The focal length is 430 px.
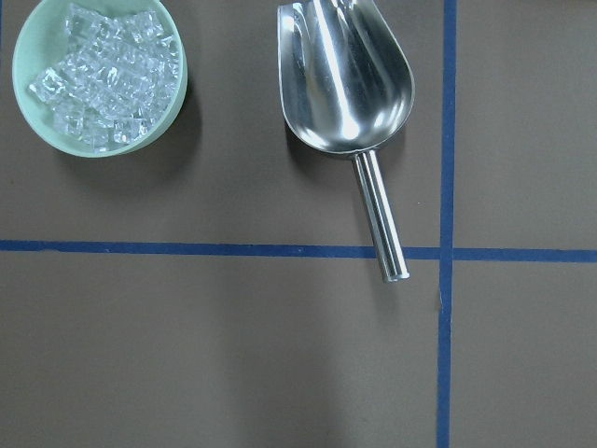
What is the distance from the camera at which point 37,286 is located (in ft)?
1.261

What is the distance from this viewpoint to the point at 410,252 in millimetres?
351

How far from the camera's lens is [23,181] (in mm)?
386

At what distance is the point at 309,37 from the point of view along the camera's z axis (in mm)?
339

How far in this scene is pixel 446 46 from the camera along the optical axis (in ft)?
1.142

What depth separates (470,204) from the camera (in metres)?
0.346

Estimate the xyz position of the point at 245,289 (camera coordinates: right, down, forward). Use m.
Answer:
(-0.046, 0.057, 0.365)

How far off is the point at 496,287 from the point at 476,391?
8.6 cm

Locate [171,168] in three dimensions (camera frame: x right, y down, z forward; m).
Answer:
(-0.111, -0.047, 0.372)

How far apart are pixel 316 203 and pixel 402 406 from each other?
0.589 ft

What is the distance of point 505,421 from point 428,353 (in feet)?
0.262

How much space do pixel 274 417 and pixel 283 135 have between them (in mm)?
237

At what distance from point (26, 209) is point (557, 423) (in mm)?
482

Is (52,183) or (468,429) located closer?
(468,429)

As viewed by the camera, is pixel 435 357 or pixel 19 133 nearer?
pixel 435 357

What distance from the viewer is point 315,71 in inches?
13.18

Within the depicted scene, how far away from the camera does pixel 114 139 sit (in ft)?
1.074

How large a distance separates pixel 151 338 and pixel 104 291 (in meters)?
0.059

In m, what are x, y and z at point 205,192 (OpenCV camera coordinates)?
(-0.080, -0.026, 0.369)

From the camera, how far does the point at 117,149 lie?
0.319m

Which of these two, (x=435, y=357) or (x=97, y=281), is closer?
(x=435, y=357)
